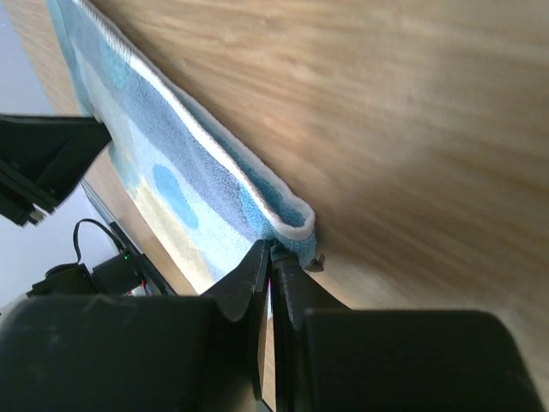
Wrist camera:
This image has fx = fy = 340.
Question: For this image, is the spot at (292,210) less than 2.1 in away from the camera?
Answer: No.

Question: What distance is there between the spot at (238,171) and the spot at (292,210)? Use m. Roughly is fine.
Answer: 0.03 m.

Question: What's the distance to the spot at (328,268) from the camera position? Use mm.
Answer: 138 mm.

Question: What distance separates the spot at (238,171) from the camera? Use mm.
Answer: 137 mm.

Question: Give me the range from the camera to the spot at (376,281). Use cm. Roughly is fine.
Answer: 12 cm.

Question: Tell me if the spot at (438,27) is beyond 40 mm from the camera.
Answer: Yes.

